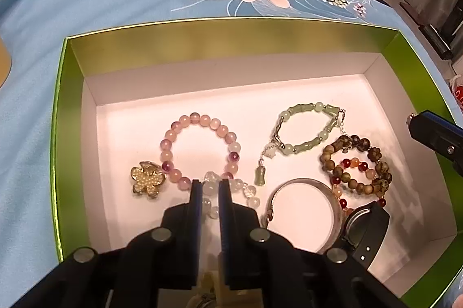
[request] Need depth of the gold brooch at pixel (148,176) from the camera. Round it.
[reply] Looks like 0.15 meters.
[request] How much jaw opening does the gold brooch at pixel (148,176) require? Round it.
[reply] I'd say 0.02 meters.
